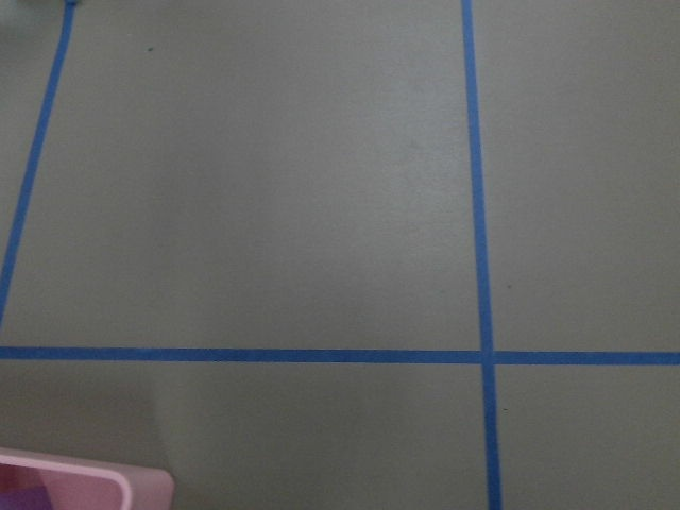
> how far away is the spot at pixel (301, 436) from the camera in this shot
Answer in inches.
14.5 inches
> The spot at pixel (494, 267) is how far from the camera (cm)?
40.8 centimetres
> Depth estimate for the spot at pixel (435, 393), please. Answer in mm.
377 millimetres
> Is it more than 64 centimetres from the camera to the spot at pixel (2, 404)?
No
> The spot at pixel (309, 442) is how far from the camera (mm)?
367 millimetres
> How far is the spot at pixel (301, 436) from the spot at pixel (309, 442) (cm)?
0.8 centimetres
